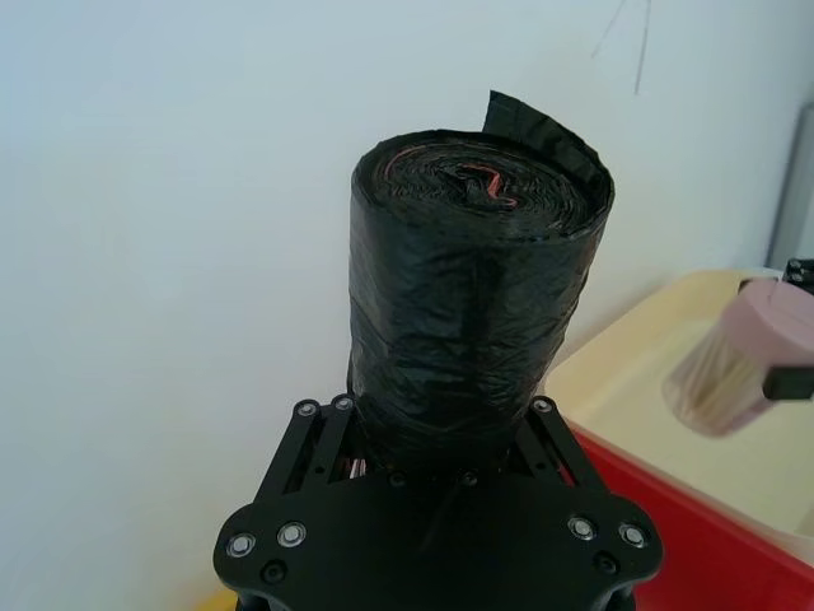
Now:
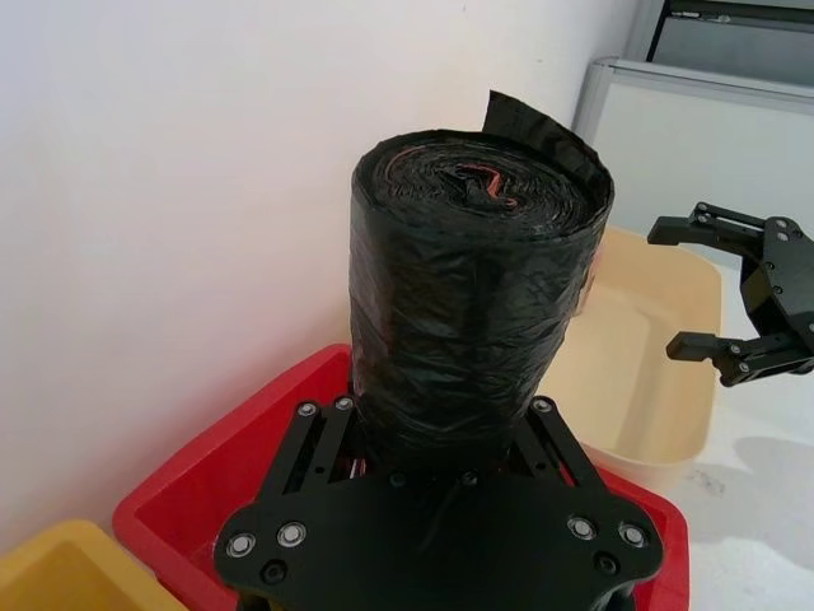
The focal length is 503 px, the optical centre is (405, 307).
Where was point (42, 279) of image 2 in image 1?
[333, 378]
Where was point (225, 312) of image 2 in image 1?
hidden
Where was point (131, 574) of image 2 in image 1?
hidden
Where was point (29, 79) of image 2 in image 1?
[330, 274]
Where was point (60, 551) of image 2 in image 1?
hidden
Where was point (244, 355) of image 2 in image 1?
hidden
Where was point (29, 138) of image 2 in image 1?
[329, 303]
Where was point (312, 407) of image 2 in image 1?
on the gripper
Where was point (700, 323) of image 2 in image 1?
out of view
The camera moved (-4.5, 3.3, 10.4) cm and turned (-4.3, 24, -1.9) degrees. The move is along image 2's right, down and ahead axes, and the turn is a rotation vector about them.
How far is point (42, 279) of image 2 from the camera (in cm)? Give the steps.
Match in image 1: (333, 378)
Lens distortion: small
With the camera's turn undone = (333, 378) rotated by (4.3, -24, 1.9) degrees = (88, 341)
Disparity in y = 341 - 279 = 62 px
Pixels from centre = 341 - 307 = 34 px
Depth = (focal length * move down - pixels from centre * move ahead) / disparity = (503 * 3.3 - 34 * 10.4) / 62 = (1659.9 - 353.6) / 62 = 1306.3 / 62 = 21.1 cm
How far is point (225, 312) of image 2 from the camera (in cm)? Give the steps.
Match in image 1: hidden, so can't triangulate
Estimated depth ≈ 30.3 cm
